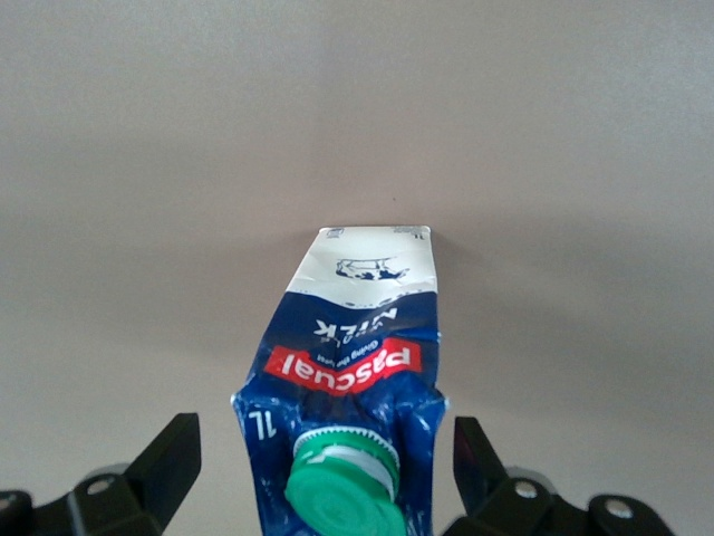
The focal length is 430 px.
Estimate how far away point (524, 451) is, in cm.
34.1
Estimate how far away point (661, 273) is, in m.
0.281
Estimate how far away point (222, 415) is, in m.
0.359
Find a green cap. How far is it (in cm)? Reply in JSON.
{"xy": [343, 482], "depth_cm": 11.2}
